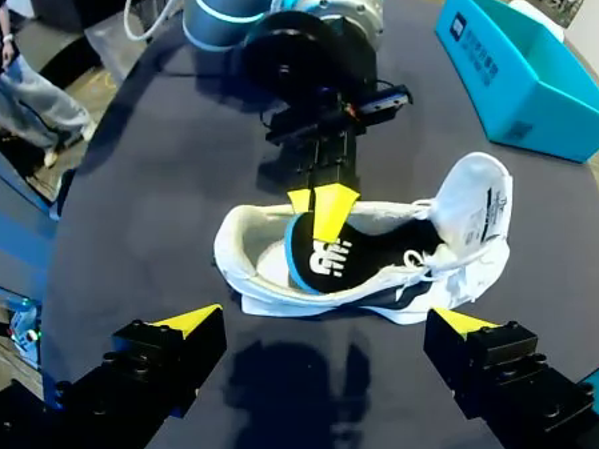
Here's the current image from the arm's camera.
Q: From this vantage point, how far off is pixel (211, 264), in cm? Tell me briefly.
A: The estimated depth of pixel (211, 264) from the camera is 28.4 centimetres.
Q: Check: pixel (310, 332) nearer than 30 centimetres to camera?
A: yes
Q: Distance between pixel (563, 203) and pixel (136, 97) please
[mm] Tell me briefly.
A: Measured in 3D, the distance from pixel (563, 203) to pixel (136, 97) is 749 millimetres.
